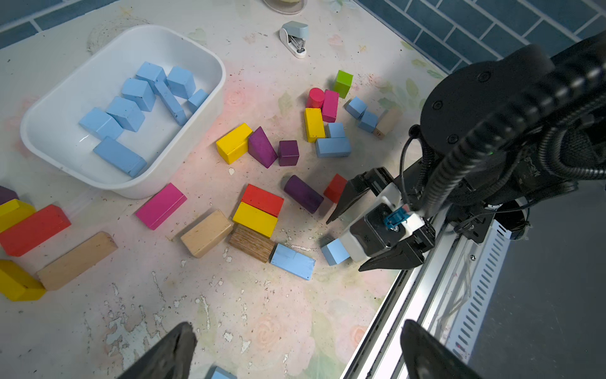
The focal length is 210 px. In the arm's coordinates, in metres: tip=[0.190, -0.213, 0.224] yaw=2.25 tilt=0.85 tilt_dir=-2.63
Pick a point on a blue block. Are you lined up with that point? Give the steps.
Blue block: at (291, 261)
Going straight down, the gripper lands at: (268, 300)
Error right in the picture ≈ 0.030 m
Error up in the picture ≈ 0.047 m
Picture right, in the arm's axes = (cos(yaw), sin(yaw)) = (cos(2.25), sin(2.25)) = (-0.628, 0.778)
Picture up, in the arm's axes = (-sin(yaw), cos(yaw)) = (-0.778, -0.628)
Move = error right × picture right + error up × picture up = 0.030 × (-0.628, 0.778) + 0.047 × (-0.778, -0.628) = (-0.055, -0.006) m
Goal = tip + move = (0.190, -0.213) + (-0.055, -0.006) = (0.135, -0.219) m
Length of the move = √((-0.055)² + (-0.006)²) = 0.055 m
Lined up (within 0.02 m)? 0.055 ≥ 0.02, so no
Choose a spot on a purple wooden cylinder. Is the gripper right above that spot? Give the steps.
Purple wooden cylinder: at (301, 192)
Going straight down, the gripper lands at: (268, 300)
Error right in the picture ≈ 0.043 m
Error up in the picture ≈ 0.139 m
Picture right, in the arm's axes = (cos(yaw), sin(yaw)) = (cos(2.25), sin(2.25)) = (-0.628, 0.778)
Picture up, in the arm's axes = (-sin(yaw), cos(yaw)) = (-0.778, -0.628)
Move = error right × picture right + error up × picture up = 0.043 × (-0.628, 0.778) + 0.139 × (-0.778, -0.628) = (-0.135, -0.054) m
Goal = tip + move = (0.190, -0.213) + (-0.135, -0.054) = (0.055, -0.267) m
Length of the move = √((-0.135)² + (-0.054)²) = 0.145 m
Lined up (within 0.02 m)? 0.145 ≥ 0.02, so no
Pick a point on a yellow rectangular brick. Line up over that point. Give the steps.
Yellow rectangular brick: at (232, 145)
Going straight down, the gripper lands at: (268, 300)
Error right in the picture ≈ -0.064 m
Error up in the picture ≈ 0.204 m
Picture right, in the arm's axes = (cos(yaw), sin(yaw)) = (cos(2.25), sin(2.25)) = (-0.628, 0.778)
Picture up, in the arm's axes = (-sin(yaw), cos(yaw)) = (-0.778, -0.628)
Move = error right × picture right + error up × picture up = -0.064 × (-0.628, 0.778) + 0.204 × (-0.778, -0.628) = (-0.119, -0.178) m
Goal = tip + move = (0.190, -0.213) + (-0.119, -0.178) = (0.071, -0.391) m
Length of the move = √((-0.119)² + (-0.178)²) = 0.214 m
Lined up before moving (within 0.02 m)? 0.214 ≥ 0.02, so no
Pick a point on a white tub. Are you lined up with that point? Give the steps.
White tub: at (53, 136)
Going straight down, the gripper lands at: (268, 300)
Error right in the picture ≈ -0.279 m
Error up in the picture ≈ 0.185 m
Picture right, in the arm's axes = (cos(yaw), sin(yaw)) = (cos(2.25), sin(2.25)) = (-0.628, 0.778)
Picture up, in the arm's axes = (-sin(yaw), cos(yaw)) = (-0.778, -0.628)
Move = error right × picture right + error up × picture up = -0.279 × (-0.628, 0.778) + 0.185 × (-0.778, -0.628) = (0.031, -0.333) m
Goal = tip + move = (0.190, -0.213) + (0.031, -0.333) = (0.221, -0.546) m
Length of the move = √(0.031² + (-0.333)²) = 0.334 m
Lined up (within 0.02 m)? 0.334 ≥ 0.02, so no
